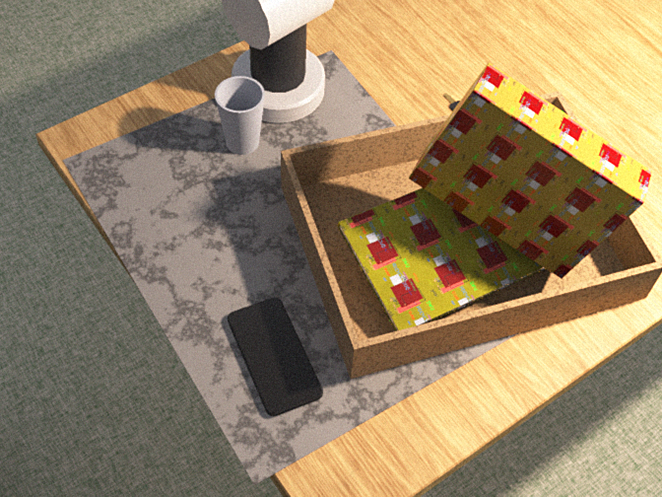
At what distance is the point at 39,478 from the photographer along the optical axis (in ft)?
5.541

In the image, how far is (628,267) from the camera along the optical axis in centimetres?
120.2

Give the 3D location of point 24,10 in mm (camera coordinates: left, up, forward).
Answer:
(771, 598, 2361)

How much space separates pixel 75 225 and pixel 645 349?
121.5cm

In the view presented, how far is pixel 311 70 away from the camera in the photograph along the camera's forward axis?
1344mm

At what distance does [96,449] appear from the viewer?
1.724 meters

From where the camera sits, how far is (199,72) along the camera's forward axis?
138.2cm

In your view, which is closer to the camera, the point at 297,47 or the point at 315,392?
the point at 315,392

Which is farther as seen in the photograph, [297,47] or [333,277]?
[297,47]

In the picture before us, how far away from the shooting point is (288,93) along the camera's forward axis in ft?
4.322

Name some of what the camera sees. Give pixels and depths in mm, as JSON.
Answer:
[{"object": "cup", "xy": [241, 122], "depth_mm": 1231}, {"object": "box", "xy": [530, 173], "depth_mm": 1073}, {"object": "book", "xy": [430, 257], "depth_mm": 1161}, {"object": "phone", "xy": [275, 356], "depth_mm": 1115}]

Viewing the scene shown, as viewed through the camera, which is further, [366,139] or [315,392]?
[366,139]

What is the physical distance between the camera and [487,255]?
1.171 m

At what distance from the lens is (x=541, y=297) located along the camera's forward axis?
3.600ft

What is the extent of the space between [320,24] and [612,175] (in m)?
0.588

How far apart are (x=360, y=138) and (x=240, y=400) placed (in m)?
0.376

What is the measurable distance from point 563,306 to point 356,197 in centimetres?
31.2

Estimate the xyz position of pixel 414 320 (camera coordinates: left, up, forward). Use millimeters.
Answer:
(-100, -87, 1123)
